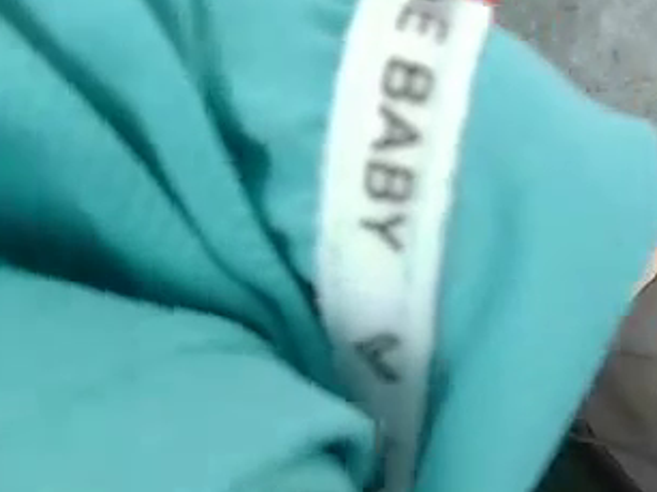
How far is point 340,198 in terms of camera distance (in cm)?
10.8

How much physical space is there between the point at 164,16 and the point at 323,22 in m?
0.017

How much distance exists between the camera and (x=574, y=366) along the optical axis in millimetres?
101

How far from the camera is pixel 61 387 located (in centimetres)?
9.4

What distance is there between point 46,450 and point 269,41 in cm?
5.1

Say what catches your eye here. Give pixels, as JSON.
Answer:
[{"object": "white label band", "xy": [381, 181]}]

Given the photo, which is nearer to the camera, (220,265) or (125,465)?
(125,465)

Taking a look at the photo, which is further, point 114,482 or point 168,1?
point 168,1

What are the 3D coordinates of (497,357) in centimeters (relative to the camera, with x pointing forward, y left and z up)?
(10.2, -1.8, -1.2)

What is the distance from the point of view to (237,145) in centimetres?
11.5

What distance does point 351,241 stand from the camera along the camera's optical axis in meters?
0.109

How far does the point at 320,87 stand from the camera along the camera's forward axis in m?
0.110

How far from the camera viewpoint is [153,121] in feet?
0.371

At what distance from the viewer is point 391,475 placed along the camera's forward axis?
0.116 meters

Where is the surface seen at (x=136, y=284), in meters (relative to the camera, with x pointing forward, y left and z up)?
(0.120, 0.023, -0.005)

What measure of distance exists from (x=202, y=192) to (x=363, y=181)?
0.81 inches
